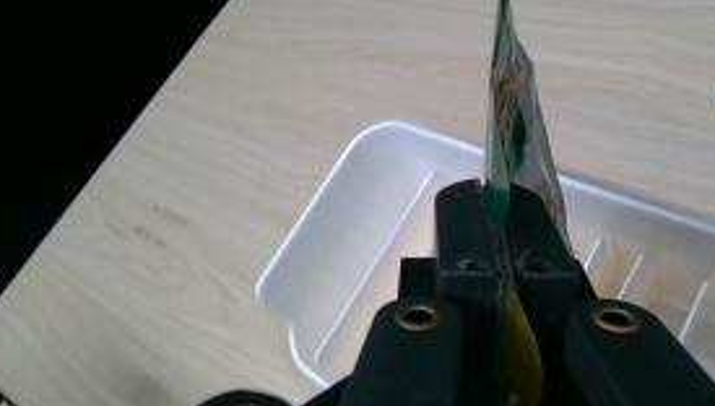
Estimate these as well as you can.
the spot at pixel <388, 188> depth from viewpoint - 335 millimetres
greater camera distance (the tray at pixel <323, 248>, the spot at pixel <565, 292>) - the tray at pixel <323, 248>
